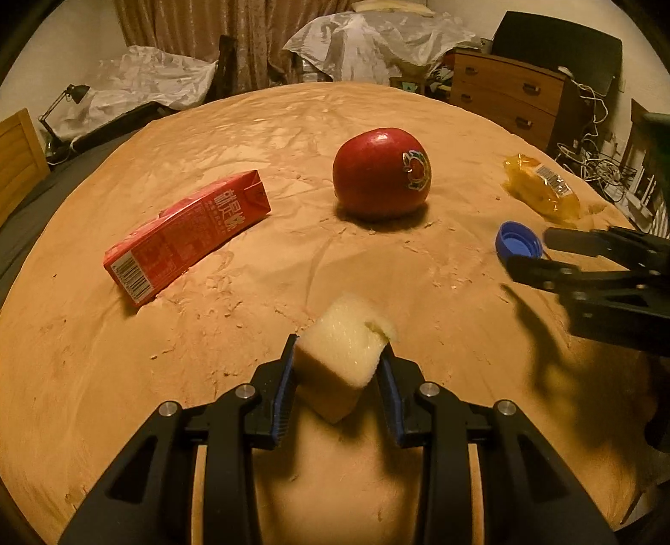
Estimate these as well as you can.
In camera coordinates, the pale yellow foam block at <336, 368> has a depth of 76mm.
The tan table cover at <174, 347> is at a depth of 118mm.
The wooden dresser at <506, 91> is at a depth of 834mm.
Out of pixel <281, 335> and the red drink carton at <187, 236>, closest to the camera is pixel <281, 335>.
The pale yellow foam block at <336, 368> and the red drink carton at <187, 236> are 133mm apart.
The Euclidean distance from pixel <528, 263> to the red apple at <381, 174> measures 102mm.
From where the picture was taken, pixel <528, 263> is about 102mm away.
The camera sees the cap at <517, 240> at a depth of 162mm.
